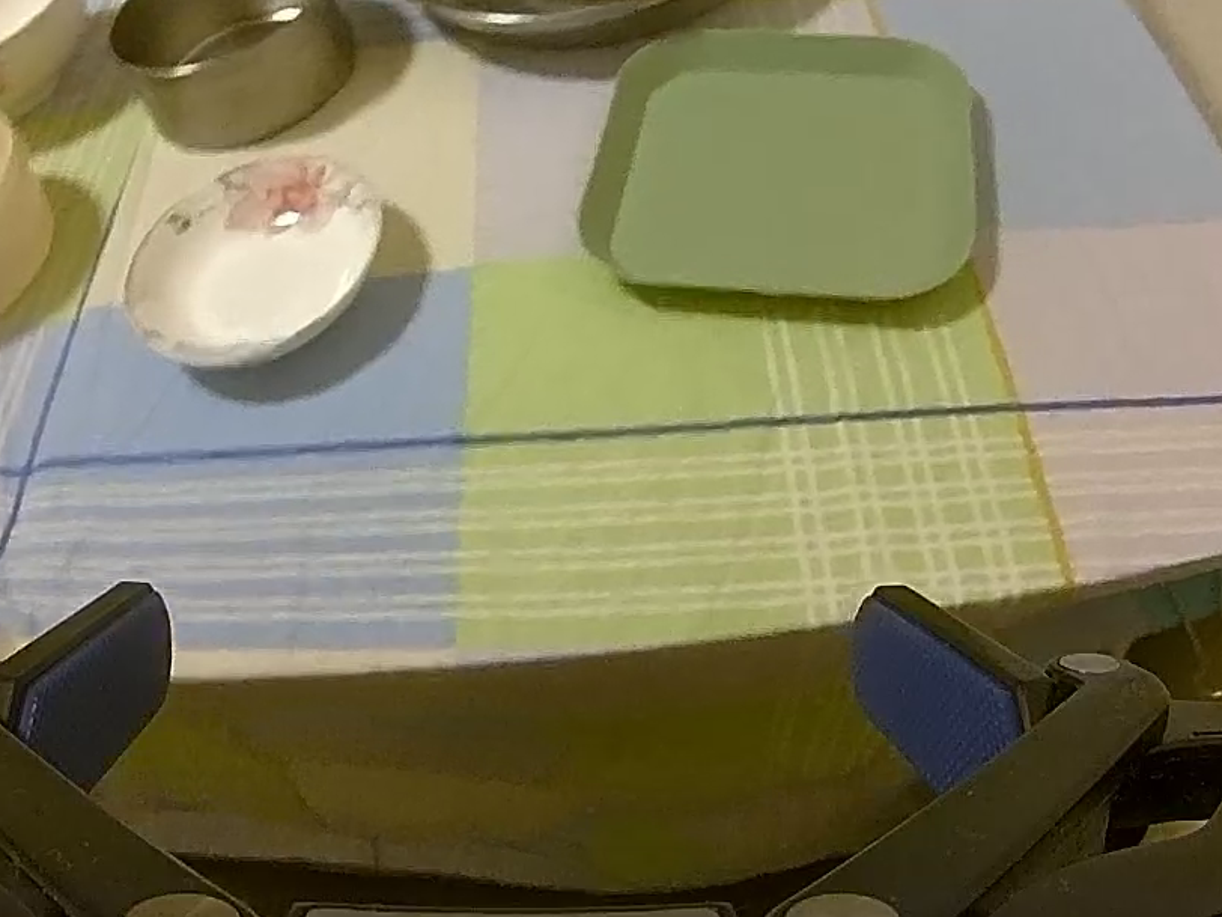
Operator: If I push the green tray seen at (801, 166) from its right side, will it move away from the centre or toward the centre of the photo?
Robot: Toward the centre.
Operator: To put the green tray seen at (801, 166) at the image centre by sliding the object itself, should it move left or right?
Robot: Left.
